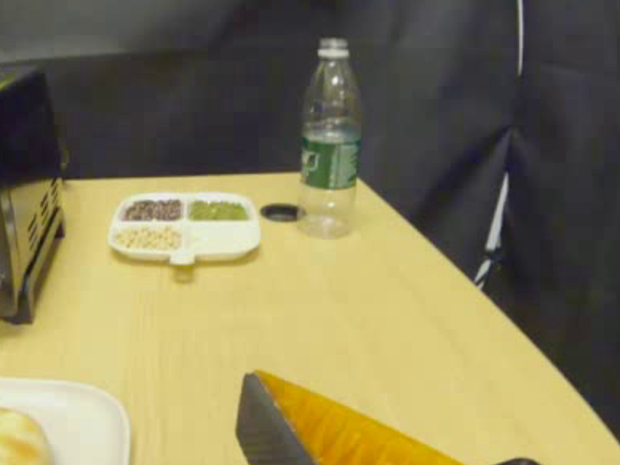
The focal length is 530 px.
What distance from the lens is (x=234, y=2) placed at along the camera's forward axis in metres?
0.718

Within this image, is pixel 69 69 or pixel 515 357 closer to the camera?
pixel 515 357

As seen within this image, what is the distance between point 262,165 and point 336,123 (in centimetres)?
36.0

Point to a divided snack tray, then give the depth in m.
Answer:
[184, 229], 0.529 m

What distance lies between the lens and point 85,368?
331mm

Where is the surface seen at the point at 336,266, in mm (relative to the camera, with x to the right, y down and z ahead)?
(27, 37, 505)

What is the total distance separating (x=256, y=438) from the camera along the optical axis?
0.136 meters

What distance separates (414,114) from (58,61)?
60.8cm

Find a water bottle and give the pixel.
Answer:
(328,136)

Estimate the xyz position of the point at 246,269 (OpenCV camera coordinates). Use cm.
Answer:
(-6.0, 4.0, 48.7)

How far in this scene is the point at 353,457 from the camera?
0.364ft

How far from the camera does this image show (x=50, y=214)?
18.08 inches

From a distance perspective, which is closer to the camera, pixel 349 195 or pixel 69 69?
pixel 349 195

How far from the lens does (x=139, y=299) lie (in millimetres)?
423

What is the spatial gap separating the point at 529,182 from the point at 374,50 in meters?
0.391

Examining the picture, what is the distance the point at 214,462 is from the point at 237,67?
66.8 cm

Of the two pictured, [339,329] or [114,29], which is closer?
[339,329]

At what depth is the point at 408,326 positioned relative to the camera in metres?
0.421

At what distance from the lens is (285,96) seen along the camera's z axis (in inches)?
31.70
